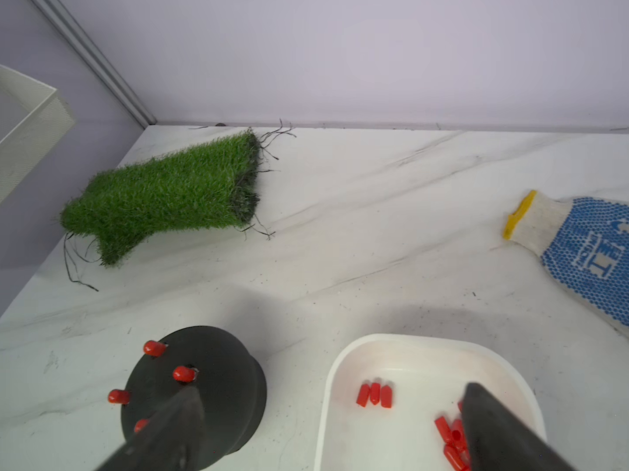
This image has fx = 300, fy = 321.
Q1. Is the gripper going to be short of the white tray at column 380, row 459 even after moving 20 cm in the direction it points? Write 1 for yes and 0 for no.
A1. 0

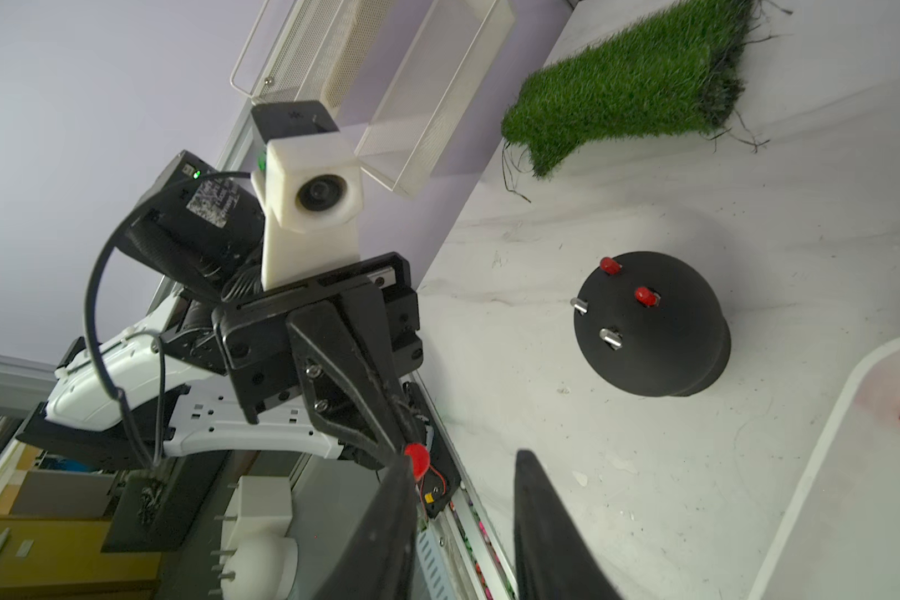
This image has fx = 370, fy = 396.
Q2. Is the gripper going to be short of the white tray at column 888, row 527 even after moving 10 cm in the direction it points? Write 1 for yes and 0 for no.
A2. 0

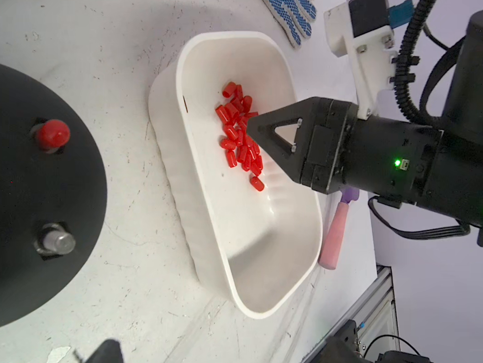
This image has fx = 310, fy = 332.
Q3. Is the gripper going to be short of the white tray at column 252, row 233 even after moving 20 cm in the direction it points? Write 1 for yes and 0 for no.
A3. 1

